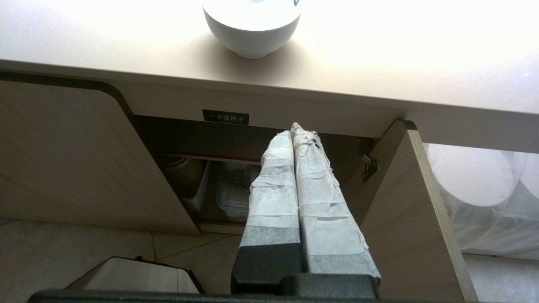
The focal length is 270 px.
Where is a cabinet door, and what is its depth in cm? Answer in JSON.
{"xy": [414, 218], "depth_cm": 34.6}
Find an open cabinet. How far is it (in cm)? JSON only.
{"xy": [201, 168], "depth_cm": 96.3}
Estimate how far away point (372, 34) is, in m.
0.38
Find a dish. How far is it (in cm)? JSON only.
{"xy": [252, 34], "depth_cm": 28.3}
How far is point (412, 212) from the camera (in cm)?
35.0
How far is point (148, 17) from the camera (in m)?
0.36
